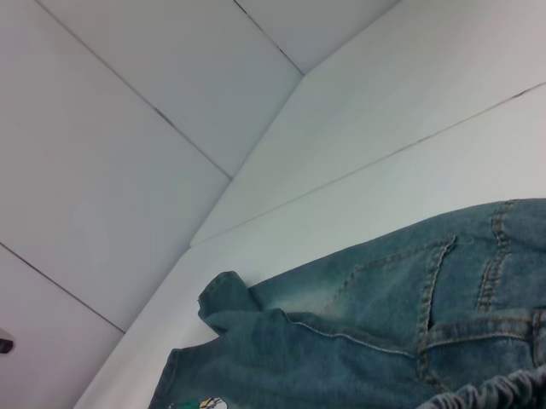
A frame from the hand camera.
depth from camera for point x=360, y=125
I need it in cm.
74.4
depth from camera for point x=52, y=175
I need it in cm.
91.3
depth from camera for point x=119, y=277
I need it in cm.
95.0
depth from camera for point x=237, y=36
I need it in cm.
119.7
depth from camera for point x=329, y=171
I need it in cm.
70.6
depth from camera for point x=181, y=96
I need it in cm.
108.5
